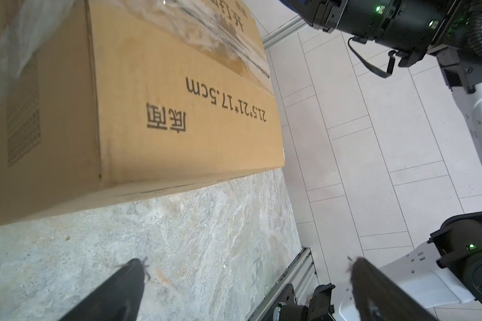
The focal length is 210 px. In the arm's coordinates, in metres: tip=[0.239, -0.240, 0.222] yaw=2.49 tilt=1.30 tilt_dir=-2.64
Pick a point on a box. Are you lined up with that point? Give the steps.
Box: at (132, 99)
Spot straight below the gripper: (48, 291)
Error right in the picture ≈ -0.057 m (as if seen from straight overhead; perspective puts the point's pixel right of the landing spot)
Error up in the picture ≈ 0.067 m
Picture right, in the arm's axes = (cos(yaw), sin(yaw)) = (cos(2.49), sin(2.49)) = (-0.795, 0.606)
Picture up, in the arm's axes = (-sin(yaw), cos(yaw)) = (-0.606, -0.795)
Move = error right × picture right + error up × picture up = -0.057 × (-0.795, 0.606) + 0.067 × (-0.606, -0.795) = (0.005, -0.088) m
Goal = tip + move = (0.239, -0.240) + (0.005, -0.088) = (0.244, -0.328) m
Distance to move = √(0.005² + (-0.088)²) = 0.088 m
Lined up (within 0.02 m)? 0.088 ≥ 0.02, so no
